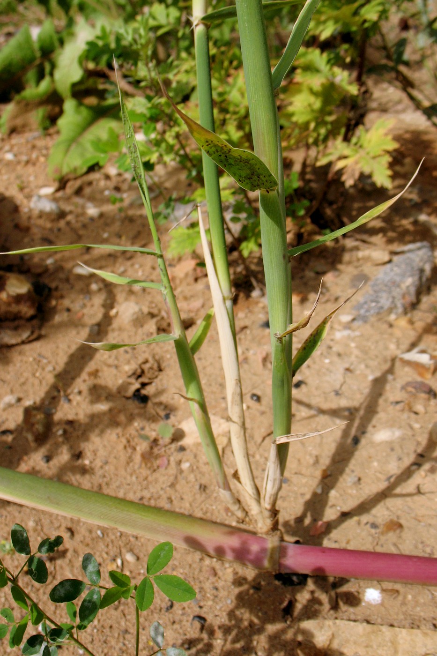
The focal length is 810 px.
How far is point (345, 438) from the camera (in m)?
0.355
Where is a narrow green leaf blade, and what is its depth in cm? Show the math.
Pixel: (351, 225)
Opposite edges: (291, 257), (420, 166)
Size in the image = sqrt((420 - 291)^2 + (257 - 166)^2) = 158 px
True size ≈ 4.5 cm
Depth = focal length * true size / size in the image = 810 * 4.5 / 158 = 23.1 cm
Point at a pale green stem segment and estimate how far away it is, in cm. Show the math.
Pixel: (181, 335)
Opposite edges: (119, 89), (237, 516)
Size in the image = sqrt((237 - 119)^2 + (516 - 89)^2) = 443 px
True size ≈ 14.6 cm
Depth = focal length * true size / size in the image = 810 * 14.6 / 443 = 26.7 cm
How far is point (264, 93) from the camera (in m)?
0.215
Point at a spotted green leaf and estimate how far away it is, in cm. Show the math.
Pixel: (229, 155)
Opposite edges: (159, 80), (273, 188)
Size in the image = sqrt((273 - 159)^2 + (188 - 80)^2) = 157 px
True size ≈ 4.0 cm
Depth = focal length * true size / size in the image = 810 * 4.0 / 157 = 20.6 cm
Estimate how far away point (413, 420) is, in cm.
35.7
